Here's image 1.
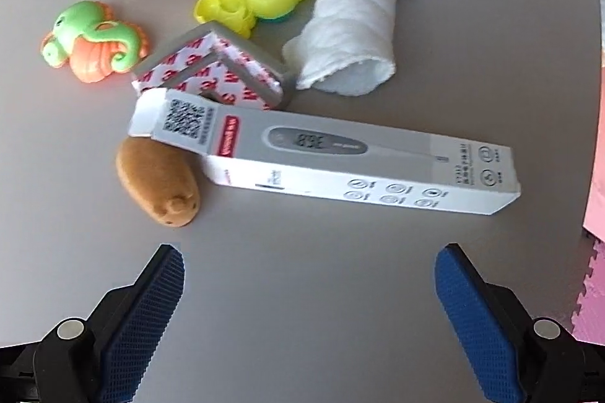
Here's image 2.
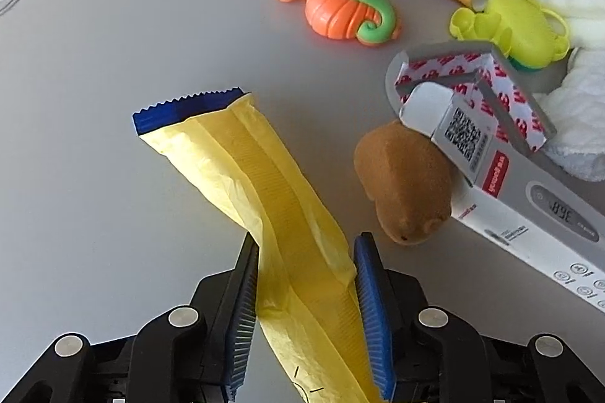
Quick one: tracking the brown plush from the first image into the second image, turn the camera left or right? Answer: right
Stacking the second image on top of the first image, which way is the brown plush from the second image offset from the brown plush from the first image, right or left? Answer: right
